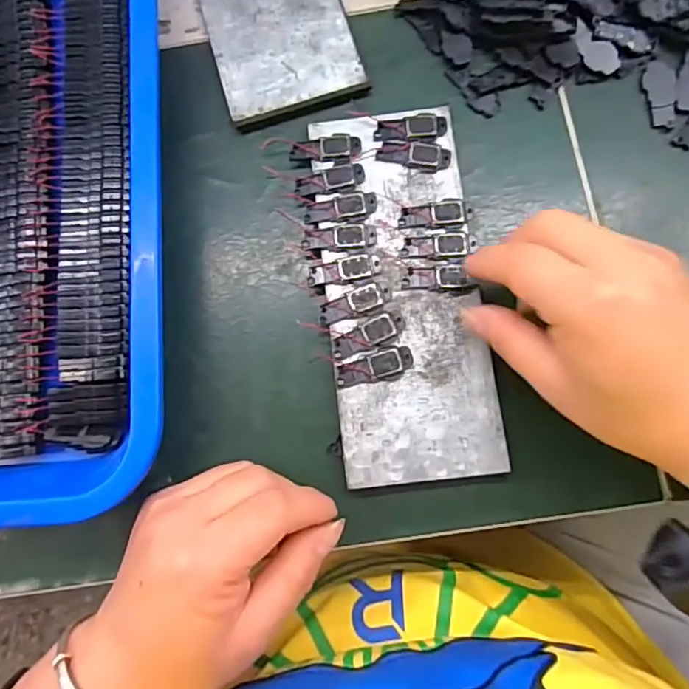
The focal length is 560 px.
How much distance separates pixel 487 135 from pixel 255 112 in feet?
0.432

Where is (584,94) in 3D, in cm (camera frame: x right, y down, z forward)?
(13.5, -14.1, 31.1)

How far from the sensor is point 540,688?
232mm

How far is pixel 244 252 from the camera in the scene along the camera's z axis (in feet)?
1.009

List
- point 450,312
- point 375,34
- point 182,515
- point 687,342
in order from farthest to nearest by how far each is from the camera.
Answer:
point 375,34, point 450,312, point 182,515, point 687,342

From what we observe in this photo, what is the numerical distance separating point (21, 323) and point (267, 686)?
0.694 feet

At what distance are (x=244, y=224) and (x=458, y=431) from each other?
0.159 meters

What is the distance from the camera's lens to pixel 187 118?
32.0 cm

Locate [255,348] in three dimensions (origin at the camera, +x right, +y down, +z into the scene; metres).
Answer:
(-0.049, 0.001, 0.302)

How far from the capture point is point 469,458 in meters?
0.281

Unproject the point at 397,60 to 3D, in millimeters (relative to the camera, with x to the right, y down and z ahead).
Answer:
(31, -167, 318)

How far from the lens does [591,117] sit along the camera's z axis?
310 mm

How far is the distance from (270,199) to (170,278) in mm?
71

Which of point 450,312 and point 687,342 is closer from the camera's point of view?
point 687,342

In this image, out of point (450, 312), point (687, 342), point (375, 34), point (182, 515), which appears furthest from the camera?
point (375, 34)

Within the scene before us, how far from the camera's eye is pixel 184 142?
1.051 feet

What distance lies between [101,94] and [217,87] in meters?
0.065

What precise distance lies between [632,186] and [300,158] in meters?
0.181

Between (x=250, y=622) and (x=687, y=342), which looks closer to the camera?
(x=687, y=342)

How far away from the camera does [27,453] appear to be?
0.285 metres

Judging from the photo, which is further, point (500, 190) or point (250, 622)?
point (500, 190)

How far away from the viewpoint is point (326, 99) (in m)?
0.313

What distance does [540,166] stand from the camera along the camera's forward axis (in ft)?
1.014
